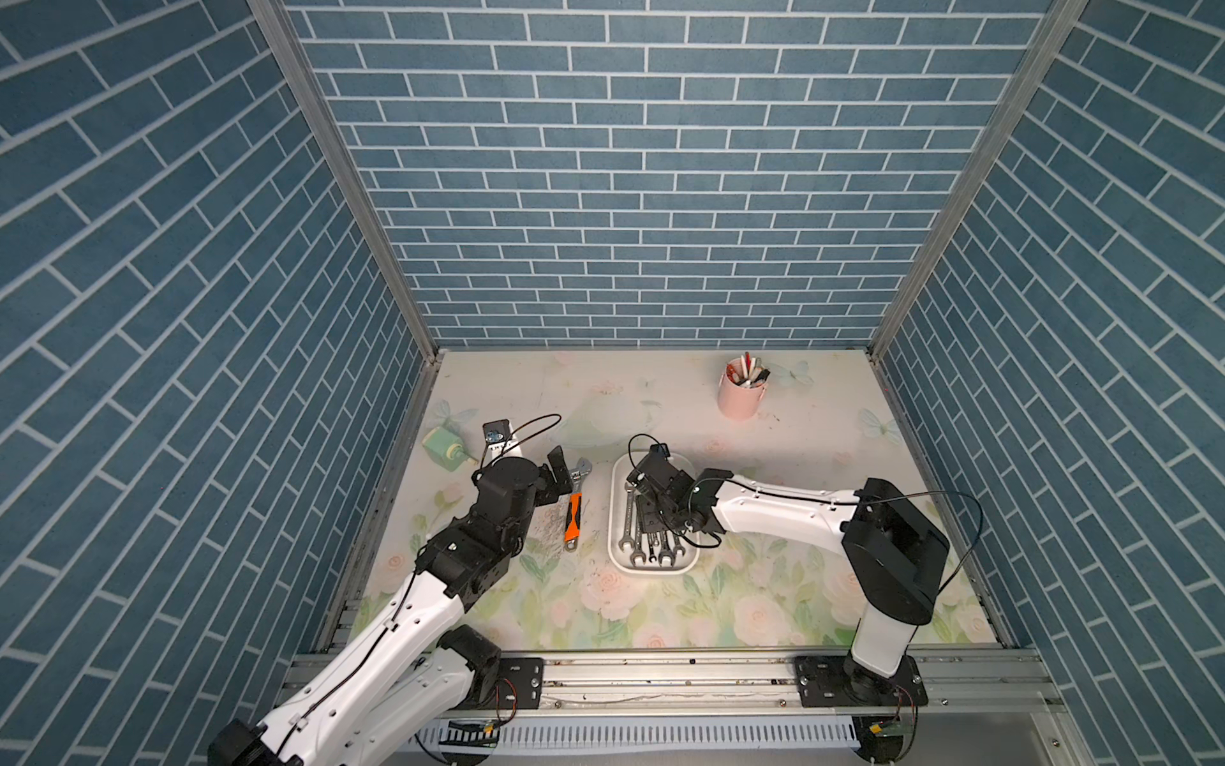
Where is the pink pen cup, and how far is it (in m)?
(738, 399), 1.036 m
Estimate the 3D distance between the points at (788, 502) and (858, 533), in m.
0.095
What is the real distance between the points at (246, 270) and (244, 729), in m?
0.583
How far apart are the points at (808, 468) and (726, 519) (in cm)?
47.4
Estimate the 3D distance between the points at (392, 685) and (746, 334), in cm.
103.7
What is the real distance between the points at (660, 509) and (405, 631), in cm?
39.7
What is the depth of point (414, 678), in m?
0.583
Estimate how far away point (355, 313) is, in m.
0.943
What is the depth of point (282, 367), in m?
0.746
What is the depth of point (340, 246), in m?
0.897
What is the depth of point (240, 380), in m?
0.663
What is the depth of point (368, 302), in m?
0.990
